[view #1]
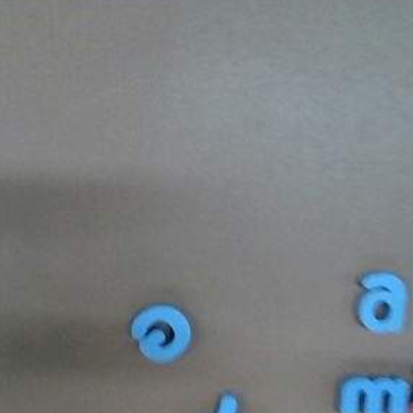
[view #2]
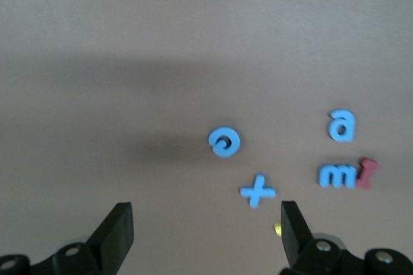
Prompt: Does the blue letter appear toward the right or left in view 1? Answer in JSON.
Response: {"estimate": "right"}

